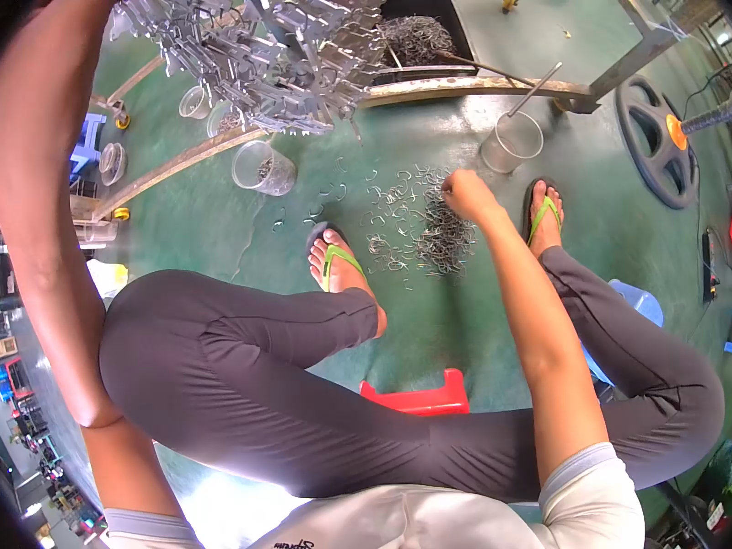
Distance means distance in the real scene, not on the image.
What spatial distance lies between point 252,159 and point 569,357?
733 millimetres

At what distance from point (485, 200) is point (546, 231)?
19.8cm

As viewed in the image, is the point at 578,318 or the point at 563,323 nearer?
the point at 563,323

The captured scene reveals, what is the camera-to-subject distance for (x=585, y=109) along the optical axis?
0.41m

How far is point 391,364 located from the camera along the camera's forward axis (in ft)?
2.12

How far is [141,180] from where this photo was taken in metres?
0.53

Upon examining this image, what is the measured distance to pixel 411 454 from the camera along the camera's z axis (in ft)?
1.08

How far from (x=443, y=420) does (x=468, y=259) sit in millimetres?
358

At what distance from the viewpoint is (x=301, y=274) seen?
0.64 meters

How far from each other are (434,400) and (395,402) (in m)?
0.08

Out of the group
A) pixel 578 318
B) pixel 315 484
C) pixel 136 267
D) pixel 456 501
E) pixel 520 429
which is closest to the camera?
pixel 456 501

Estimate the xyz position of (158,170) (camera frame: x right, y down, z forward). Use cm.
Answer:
(-51.0, -25.2, 51.6)

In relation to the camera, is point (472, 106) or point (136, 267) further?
point (136, 267)

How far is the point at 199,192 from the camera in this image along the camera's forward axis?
2.229 feet

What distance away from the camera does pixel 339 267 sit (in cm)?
57.1

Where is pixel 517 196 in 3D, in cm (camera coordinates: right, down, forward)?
(35.1, -18.1, 57.1)

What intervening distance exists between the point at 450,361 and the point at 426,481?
347 mm

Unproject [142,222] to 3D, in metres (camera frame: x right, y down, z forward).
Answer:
(-0.768, -0.176, 0.727)

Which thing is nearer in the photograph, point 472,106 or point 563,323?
point 563,323

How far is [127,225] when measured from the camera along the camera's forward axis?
2.445 ft

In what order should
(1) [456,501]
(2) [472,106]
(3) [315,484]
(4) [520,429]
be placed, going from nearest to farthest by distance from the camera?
(1) [456,501] → (3) [315,484] → (4) [520,429] → (2) [472,106]

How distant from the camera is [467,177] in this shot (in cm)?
45.0

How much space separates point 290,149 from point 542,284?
606 millimetres
